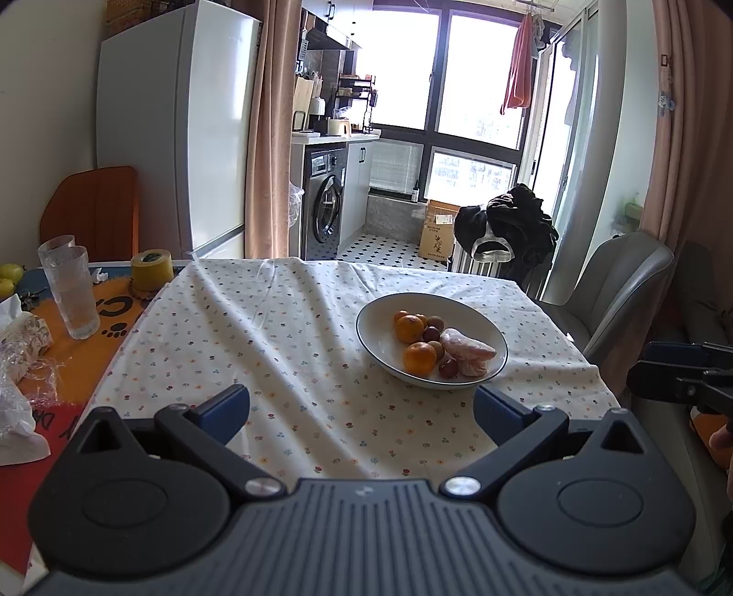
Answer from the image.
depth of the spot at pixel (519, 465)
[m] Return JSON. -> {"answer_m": 0.065}
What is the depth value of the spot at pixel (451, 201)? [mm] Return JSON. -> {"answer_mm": 2846}
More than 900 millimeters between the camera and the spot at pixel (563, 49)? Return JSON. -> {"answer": true}
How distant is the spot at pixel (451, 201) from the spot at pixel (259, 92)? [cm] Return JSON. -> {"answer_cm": 212.8}
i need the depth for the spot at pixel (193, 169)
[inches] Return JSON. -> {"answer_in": 36.1}
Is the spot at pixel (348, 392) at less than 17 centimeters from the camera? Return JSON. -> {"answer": false}
